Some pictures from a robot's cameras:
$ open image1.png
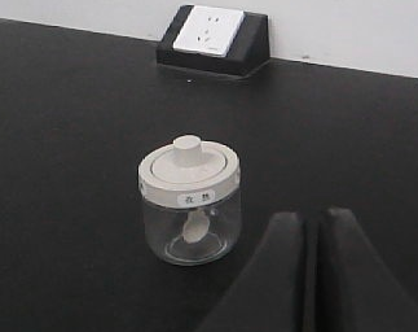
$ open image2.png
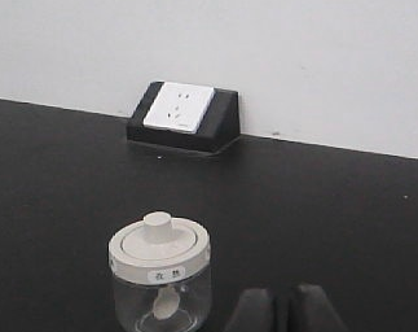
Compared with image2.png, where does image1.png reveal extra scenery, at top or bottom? Bottom
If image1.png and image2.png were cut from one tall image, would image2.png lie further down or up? Up
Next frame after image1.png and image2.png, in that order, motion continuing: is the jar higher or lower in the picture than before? Lower
